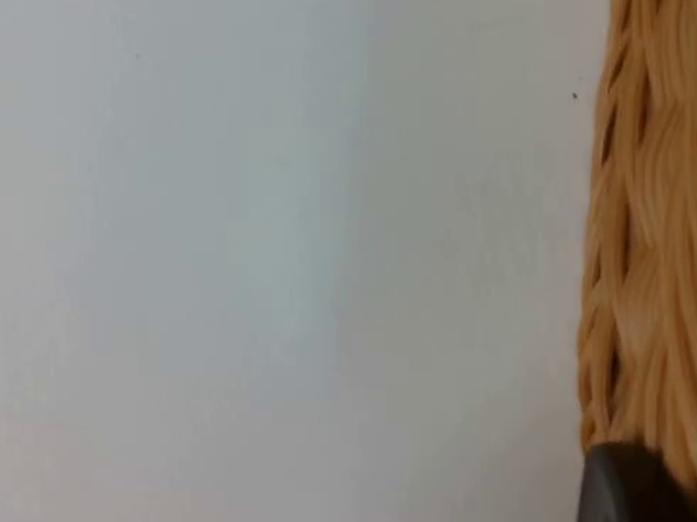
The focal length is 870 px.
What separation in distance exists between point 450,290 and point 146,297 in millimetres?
53

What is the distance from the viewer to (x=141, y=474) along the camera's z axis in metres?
0.149

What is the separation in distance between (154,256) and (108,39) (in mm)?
37

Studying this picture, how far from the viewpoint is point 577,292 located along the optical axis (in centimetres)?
16.0

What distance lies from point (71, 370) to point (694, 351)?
97 millimetres

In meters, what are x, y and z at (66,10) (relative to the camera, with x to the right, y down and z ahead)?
(-0.046, -0.041, 0.145)

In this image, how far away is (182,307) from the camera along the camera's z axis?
0.491 feet

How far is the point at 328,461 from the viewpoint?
0.154 m

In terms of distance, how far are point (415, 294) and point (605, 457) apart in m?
0.053

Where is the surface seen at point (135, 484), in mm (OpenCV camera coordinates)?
(-36, 38, 149)

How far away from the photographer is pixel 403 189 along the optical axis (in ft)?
0.507

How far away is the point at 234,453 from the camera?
0.151 m

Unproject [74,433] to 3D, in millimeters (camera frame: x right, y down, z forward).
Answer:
(-45, 29, 147)

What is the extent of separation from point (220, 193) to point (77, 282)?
0.028 m

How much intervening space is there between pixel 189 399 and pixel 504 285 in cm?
5.9

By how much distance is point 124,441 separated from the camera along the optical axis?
0.486ft

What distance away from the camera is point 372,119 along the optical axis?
0.504ft

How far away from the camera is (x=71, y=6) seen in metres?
0.145
